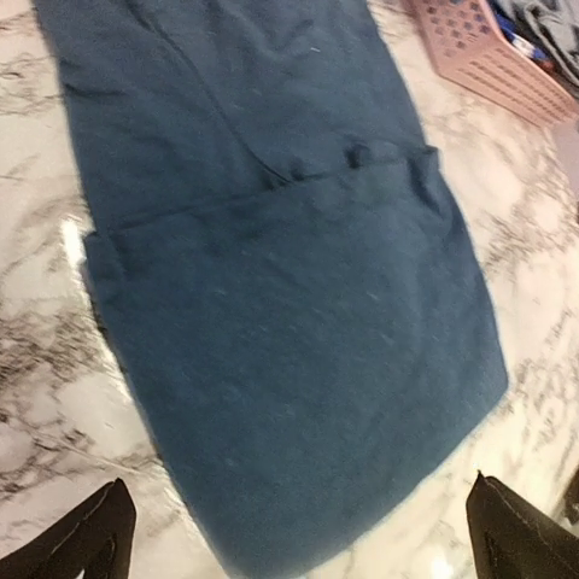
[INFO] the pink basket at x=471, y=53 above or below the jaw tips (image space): above
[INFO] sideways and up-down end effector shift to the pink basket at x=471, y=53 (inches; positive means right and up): [6.3, 6.5]
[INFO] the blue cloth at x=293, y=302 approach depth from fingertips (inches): 5.4
